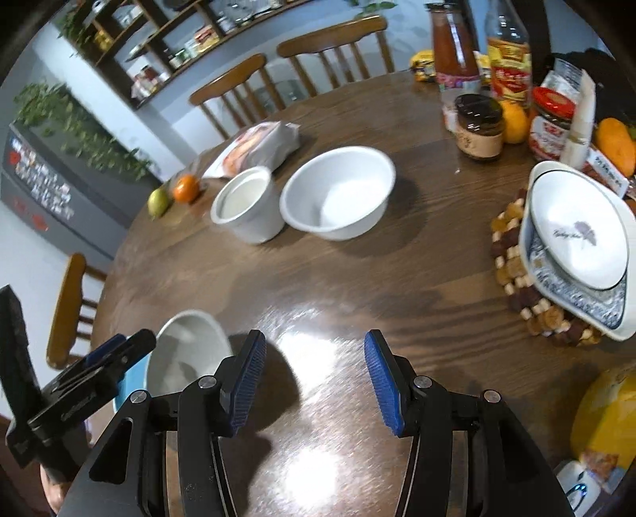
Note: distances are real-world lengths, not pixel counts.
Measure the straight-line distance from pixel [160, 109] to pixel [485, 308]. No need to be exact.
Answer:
170 centimeters.
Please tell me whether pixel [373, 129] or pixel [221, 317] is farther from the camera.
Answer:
Pixel [373, 129].
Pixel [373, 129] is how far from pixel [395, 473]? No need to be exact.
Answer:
42 centimeters.
